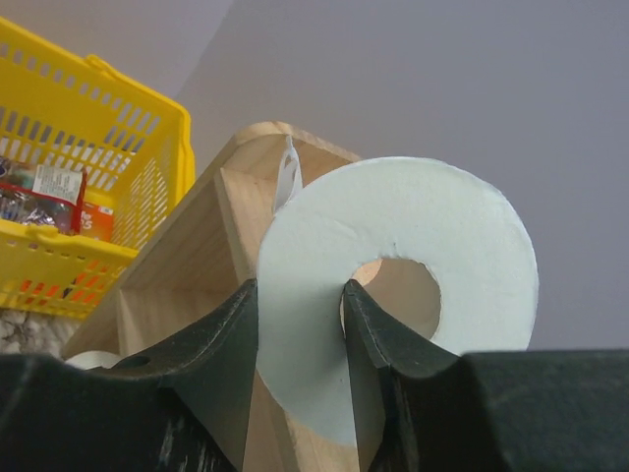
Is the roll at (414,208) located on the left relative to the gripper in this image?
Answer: nope
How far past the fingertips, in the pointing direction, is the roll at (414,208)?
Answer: Around 1.4 centimeters forward.
